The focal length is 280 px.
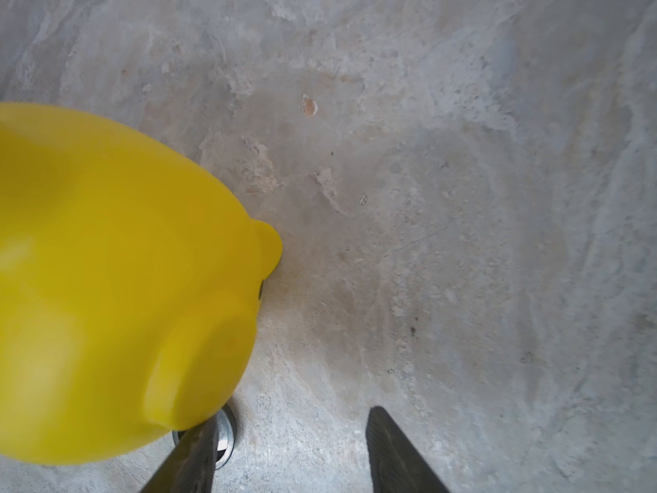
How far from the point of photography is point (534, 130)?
0.138 m

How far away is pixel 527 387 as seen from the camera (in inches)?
5.13

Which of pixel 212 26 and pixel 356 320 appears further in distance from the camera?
pixel 212 26

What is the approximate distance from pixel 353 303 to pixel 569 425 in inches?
3.91

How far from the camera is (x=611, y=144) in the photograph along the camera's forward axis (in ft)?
0.443

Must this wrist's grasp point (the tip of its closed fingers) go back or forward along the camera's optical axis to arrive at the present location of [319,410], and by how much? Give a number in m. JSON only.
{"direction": "forward", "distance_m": 0.047}

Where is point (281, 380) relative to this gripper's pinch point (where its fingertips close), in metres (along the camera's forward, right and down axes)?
(0.050, -0.013, 0.011)

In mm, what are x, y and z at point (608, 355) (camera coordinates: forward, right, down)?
(129, 114, 42)

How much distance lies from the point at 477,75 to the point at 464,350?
0.389 ft

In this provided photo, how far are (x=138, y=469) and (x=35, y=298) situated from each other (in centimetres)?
15.7

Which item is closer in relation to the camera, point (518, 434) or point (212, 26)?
point (518, 434)

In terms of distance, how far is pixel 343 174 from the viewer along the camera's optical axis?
146mm

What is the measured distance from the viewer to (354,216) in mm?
144

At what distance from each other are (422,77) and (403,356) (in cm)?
12.6

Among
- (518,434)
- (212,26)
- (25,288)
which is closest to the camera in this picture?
(25,288)

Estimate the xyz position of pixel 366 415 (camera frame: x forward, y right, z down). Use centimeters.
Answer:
(13.6, 1.8, 7.8)

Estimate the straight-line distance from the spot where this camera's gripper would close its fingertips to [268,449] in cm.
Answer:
6.9

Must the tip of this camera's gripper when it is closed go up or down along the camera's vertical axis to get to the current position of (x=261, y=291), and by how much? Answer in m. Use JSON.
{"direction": "up", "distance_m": 0.034}

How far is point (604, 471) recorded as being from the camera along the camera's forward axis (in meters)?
0.125

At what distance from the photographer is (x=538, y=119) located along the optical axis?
0.455ft

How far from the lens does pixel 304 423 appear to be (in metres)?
0.138

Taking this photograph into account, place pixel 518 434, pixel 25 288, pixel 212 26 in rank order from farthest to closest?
pixel 212 26
pixel 518 434
pixel 25 288

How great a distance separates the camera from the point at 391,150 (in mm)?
145

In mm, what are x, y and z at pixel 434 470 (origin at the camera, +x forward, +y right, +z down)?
(131, 48, 97)

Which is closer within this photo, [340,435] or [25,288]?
[25,288]

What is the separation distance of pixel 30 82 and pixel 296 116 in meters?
0.204
